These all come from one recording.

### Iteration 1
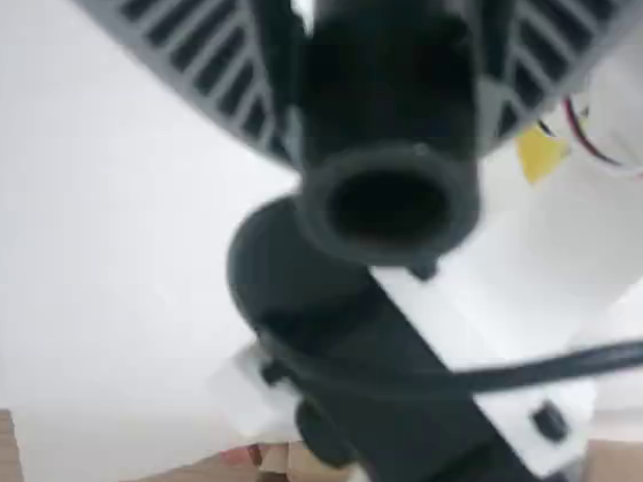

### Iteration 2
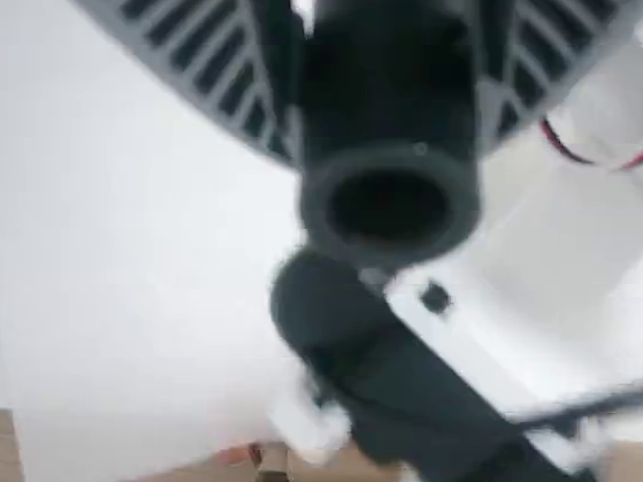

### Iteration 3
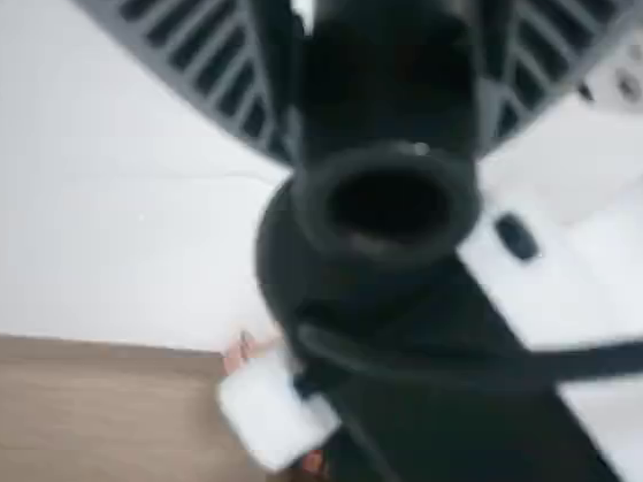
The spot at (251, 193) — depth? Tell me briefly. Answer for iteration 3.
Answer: 342 mm from the camera.
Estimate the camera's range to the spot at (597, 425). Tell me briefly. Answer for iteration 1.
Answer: The depth is 250 mm.
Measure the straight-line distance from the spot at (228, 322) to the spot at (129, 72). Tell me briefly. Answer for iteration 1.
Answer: Best guess: 186 mm.
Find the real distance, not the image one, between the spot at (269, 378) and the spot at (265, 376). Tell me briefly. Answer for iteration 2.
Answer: approx 3 mm
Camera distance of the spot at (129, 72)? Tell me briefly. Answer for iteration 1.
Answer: Around 364 mm.
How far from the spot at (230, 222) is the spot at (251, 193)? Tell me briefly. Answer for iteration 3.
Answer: Around 23 mm.
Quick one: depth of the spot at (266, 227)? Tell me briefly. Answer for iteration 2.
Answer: About 318 mm.
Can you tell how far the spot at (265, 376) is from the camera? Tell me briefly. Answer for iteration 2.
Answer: I'd estimate 305 mm.
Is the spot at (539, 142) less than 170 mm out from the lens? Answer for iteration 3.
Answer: no
